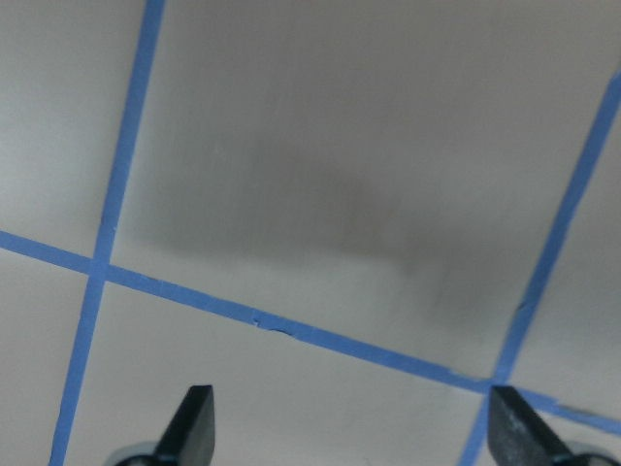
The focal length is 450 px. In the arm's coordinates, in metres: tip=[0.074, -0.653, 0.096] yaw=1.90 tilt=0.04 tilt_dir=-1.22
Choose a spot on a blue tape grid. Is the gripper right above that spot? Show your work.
Blue tape grid: at (98, 267)
Spot straight below the gripper: (342, 316)
Error right in the picture ≈ -0.140 m
Error up in the picture ≈ 0.031 m
Picture right, in the arm's axes = (cos(yaw), sin(yaw)) = (cos(1.90), sin(1.90)) = (-0.323, 0.946)
Picture up, in the arm's axes = (-sin(yaw), cos(yaw)) = (-0.946, -0.323)
Move = error right × picture right + error up × picture up = -0.140 × (-0.323, 0.946) + 0.031 × (-0.946, -0.323) = (0.016, -0.142) m
Target = tip + move = (0.074, -0.653) + (0.016, -0.142) = (0.090, -0.795) m
Distance to move = √(0.016² + (-0.142)²) = 0.143 m
Lined up (within 0.02 m)? 0.143 ≥ 0.02, so no
